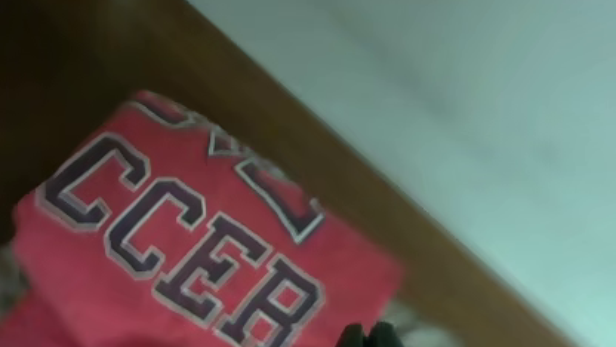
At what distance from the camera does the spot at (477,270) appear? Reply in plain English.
Depth: 58.6 cm.
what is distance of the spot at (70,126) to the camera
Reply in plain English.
It's roughly 46.6 cm from the lens.
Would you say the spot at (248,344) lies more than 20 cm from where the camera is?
Yes.
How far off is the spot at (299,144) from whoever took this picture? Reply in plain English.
I'd say 57.5 cm.
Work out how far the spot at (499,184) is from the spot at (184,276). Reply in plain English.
Roughly 38.8 cm.
